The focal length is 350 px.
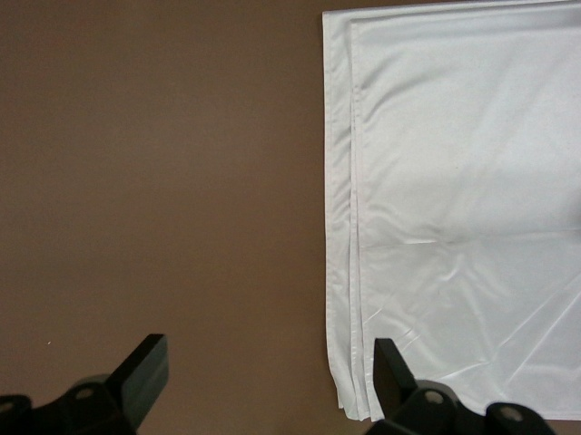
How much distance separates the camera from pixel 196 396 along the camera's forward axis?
657 mm

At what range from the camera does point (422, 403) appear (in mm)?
104

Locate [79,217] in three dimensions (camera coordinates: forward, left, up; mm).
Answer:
(603, 369, 6)

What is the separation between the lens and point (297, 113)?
55.8cm

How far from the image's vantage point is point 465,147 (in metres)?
0.556

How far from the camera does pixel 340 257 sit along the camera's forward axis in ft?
1.958

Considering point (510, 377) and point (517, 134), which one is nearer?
point (517, 134)

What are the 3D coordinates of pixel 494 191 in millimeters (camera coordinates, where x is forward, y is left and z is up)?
(566, -326, 48)

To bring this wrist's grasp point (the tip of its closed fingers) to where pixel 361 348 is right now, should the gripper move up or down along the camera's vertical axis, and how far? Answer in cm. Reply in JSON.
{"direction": "down", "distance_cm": 16.3}

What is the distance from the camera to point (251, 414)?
2.164 ft

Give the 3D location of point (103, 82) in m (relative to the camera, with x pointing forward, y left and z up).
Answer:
(0.561, 0.306, 0.225)

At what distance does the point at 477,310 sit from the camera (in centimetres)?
60.4

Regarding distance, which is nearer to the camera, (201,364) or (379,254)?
(379,254)

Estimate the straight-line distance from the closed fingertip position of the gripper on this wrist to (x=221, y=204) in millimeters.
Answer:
448

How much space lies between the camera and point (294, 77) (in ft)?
1.798

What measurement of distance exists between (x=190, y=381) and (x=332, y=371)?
0.265 m

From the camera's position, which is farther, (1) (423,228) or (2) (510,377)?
(2) (510,377)

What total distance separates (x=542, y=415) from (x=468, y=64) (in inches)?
24.74

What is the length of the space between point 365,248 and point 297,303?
0.498 feet

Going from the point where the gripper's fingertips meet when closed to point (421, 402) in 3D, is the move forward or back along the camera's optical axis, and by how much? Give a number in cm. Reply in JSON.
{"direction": "back", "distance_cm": 6.0}

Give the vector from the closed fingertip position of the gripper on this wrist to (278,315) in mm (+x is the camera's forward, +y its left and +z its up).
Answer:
(457, 16, -105)

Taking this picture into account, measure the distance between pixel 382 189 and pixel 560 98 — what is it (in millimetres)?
302

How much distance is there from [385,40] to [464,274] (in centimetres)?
39.9

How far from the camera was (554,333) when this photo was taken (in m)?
0.606

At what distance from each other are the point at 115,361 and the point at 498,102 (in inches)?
31.31
